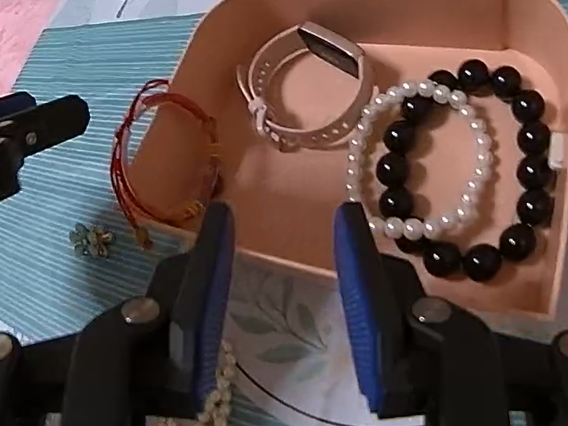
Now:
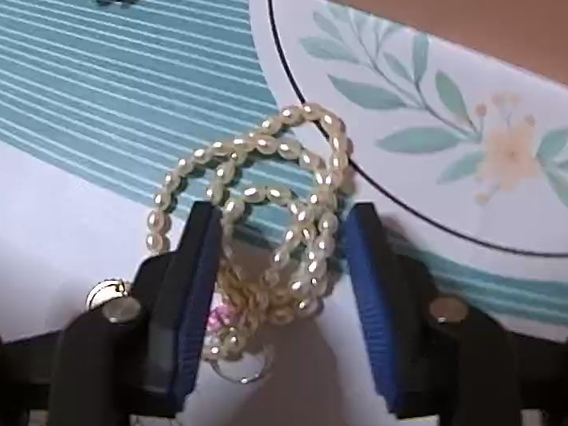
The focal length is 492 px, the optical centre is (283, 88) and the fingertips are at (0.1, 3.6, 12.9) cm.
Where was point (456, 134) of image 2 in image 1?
[310, 348]
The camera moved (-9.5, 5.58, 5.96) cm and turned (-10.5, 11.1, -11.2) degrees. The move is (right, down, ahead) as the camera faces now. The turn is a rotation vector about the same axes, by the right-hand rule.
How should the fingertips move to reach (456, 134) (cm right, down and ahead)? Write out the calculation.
In image 1: (310, 348)
Lens distortion: large, but it mostly cancels out here
Corrected for the turn = (310, 348) rotated by (10.5, -11.1, 11.2) degrees = (176, 237)
Parallax in x = 176 − 456 = -280 px
Pixels from centre = 176 − 283 = -107 px
Depth = (focal length × move right − pixels from centre × move ahead) / parallax = (492 × (-9.5) − (-107) × 5.96) / (-280) = (-4674 − (-637.72)) / (-280) = -4036.28 / (-280) = 14.4 cm
Right of the camera ≈ 5.3 cm
Down from the camera ≈ 1.4 cm
From the fingertips = (right, down, depth) − fingertips = (5.3, 1.4, 14.4) − (0.1, 3.6, 12.9) = (5.2, -2.2, 1.5) cm
Between the fingers? no
